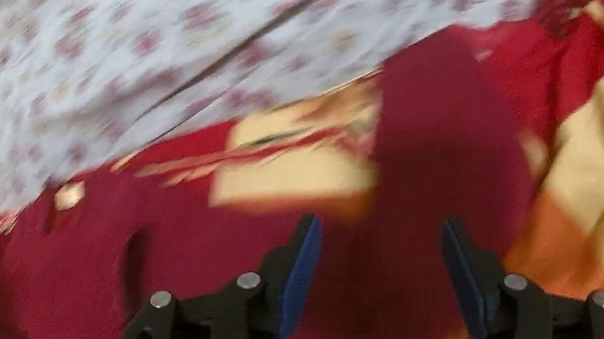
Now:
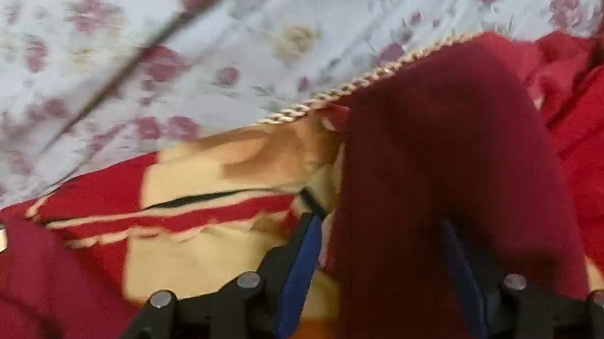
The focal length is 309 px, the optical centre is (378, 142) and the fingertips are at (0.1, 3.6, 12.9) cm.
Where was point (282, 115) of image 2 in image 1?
[332, 90]
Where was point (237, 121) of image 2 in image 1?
[301, 94]
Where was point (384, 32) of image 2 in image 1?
[396, 35]
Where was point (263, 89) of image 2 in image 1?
[319, 72]
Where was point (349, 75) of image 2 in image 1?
[375, 64]
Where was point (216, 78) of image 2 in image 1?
[288, 65]
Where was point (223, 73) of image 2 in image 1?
[292, 63]
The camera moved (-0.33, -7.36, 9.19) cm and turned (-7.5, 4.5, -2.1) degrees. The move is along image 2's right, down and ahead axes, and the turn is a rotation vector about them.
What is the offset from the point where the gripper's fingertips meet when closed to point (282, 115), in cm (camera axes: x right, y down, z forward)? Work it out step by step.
Match in image 1: (332, 90)
Lens distortion: small
Corrected for the turn = (332, 90) rotated by (7.5, -4.5, 2.1) degrees = (308, 44)
Parallax in y = 44 - 115 = -71 px
Pixels from centre = 44 - 142 = -98 px
Depth = (focal length * move down - pixels from centre * move ahead) / parallax = (309 * (-7.36) - (-98) * 9.19) / (-71) = (-2274.24 - (-900.62)) / (-71) = -1373.62 / (-71) = 19.3 cm
Right of the camera ≈ -6.2 cm
Down from the camera ≈ -1.7 cm
From the fingertips = (right, down, depth) - fingertips = (-6.2, -1.7, 19.3) - (0.1, 3.6, 12.9) = (-6.3, -5.3, 6.4) cm
Would closing now pinch that exact spot? no
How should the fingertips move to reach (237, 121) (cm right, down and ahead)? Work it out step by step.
Match in image 1: (301, 94)
Lens distortion: small
Corrected for the turn = (301, 94) rotated by (7.5, -4.5, 2.1) degrees = (275, 46)
Parallax in y = 46 - 121 = -75 px
Pixels from centre = 46 - 142 = -96 px
Depth = (focal length * move down - pixels from centre * move ahead) / parallax = (309 * (-7.36) - (-96) * 9.19) / (-75) = (-2274.24 - (-882.24)) / (-75) = -1392 / (-75) = 18.6 cm
Right of the camera ≈ -9.2 cm
Down from the camera ≈ -1.3 cm
From the fingertips = (right, down, depth) - fingertips = (-9.2, -1.3, 18.6) - (0.1, 3.6, 12.9) = (-9.3, -4.9, 5.7) cm
Would closing now pinch that exact spot? no
